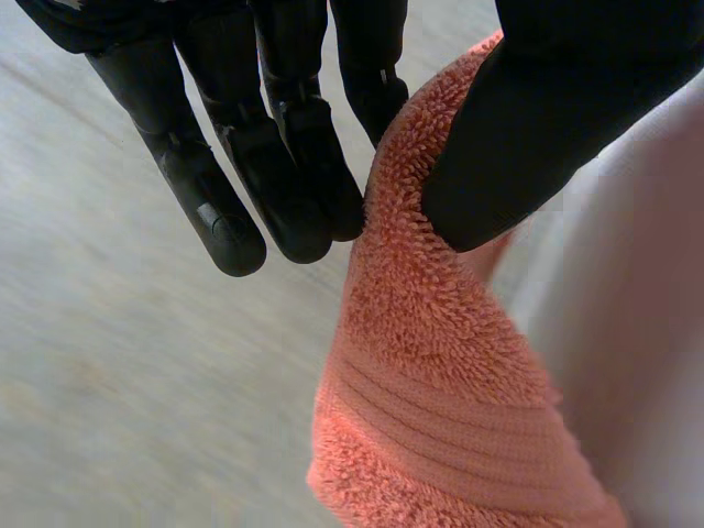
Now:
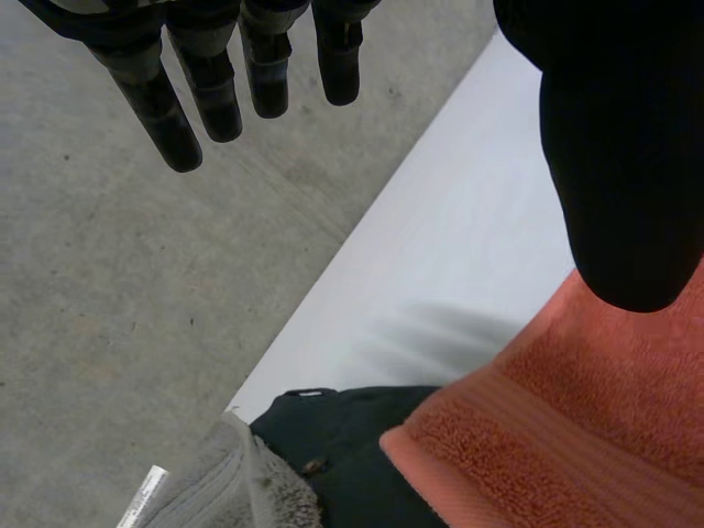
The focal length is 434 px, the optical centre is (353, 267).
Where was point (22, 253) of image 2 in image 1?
[177, 434]
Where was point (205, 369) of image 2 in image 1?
out of view
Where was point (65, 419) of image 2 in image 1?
out of view
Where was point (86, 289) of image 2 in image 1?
[231, 467]
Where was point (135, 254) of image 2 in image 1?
[276, 425]
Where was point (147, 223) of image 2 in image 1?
[286, 392]
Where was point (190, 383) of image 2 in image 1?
out of view
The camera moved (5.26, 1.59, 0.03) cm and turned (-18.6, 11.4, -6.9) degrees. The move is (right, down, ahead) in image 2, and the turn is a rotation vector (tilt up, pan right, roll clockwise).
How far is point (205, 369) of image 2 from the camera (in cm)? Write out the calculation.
In image 1: out of view, so can't triangulate
Depth ≈ 54.2 cm
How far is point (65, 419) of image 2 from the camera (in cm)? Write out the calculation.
In image 1: out of view, so can't triangulate
Depth ≈ 48.2 cm
